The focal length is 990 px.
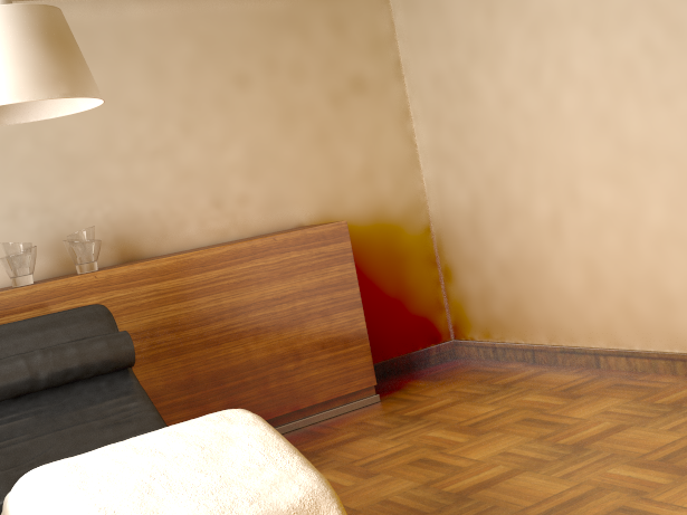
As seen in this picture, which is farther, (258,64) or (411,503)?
(258,64)

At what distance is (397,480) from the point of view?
358 centimetres

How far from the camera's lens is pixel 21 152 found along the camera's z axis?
14.9 feet

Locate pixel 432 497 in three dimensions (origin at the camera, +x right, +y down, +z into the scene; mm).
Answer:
(297, 783, 3322)

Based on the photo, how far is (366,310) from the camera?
5382mm

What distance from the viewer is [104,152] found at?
4.71 meters

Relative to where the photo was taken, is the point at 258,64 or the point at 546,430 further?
the point at 258,64

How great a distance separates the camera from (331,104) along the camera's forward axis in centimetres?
531

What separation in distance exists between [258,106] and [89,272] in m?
1.28

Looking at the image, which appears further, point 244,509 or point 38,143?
point 38,143

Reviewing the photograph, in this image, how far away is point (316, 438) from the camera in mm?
4434

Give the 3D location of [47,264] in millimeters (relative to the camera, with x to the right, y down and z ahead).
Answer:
(-1328, 22, 4581)

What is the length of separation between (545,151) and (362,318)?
3.94ft

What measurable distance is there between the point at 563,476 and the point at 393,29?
10.1 feet

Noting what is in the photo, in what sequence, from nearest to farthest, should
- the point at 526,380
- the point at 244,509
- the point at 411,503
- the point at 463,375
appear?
the point at 244,509
the point at 411,503
the point at 526,380
the point at 463,375

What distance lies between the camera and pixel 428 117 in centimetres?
543

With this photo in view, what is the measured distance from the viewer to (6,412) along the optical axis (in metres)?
3.36

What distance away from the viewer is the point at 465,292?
5459mm

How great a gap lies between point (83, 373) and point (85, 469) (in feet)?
3.32

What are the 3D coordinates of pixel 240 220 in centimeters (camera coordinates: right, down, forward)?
(-52, -19, 504)

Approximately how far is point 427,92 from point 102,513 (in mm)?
3554

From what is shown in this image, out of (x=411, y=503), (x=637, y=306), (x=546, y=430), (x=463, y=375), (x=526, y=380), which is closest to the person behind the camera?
(x=411, y=503)

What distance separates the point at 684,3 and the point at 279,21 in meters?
2.21
